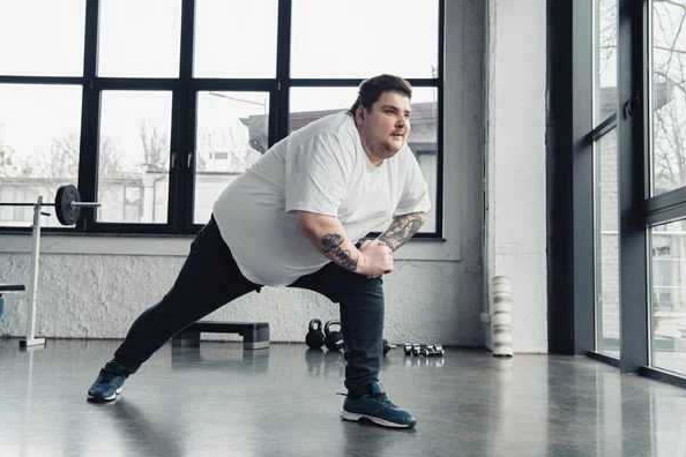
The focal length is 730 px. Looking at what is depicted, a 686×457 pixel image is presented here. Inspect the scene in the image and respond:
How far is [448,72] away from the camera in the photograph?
5301 mm

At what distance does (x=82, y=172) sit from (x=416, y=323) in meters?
2.72

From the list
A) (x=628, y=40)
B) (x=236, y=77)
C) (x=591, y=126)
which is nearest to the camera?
(x=628, y=40)

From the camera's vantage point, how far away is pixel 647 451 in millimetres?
1833

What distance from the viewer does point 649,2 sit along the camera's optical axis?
3518mm

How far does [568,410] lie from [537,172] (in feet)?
8.25

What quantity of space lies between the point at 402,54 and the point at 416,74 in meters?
0.18

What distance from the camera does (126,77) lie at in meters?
5.51

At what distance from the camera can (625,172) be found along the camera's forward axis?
3.53m

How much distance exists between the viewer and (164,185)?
546 cm

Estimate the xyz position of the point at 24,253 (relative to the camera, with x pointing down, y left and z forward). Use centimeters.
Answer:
(18, 234, 534)

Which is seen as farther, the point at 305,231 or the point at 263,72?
the point at 263,72

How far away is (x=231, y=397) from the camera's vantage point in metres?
2.63

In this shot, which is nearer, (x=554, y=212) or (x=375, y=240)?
(x=375, y=240)

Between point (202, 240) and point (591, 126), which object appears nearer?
point (202, 240)

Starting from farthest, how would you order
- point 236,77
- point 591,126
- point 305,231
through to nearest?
point 236,77
point 591,126
point 305,231

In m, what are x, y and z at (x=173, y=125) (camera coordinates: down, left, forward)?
(-0.78, 1.27, 5.46)

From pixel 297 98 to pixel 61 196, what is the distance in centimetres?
183

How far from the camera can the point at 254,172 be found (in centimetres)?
227

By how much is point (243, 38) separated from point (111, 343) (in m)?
2.44

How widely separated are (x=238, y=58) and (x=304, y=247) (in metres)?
3.63

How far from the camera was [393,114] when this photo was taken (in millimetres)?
2139

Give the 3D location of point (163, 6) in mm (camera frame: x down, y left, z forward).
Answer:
(-1705, 1377, 5578)
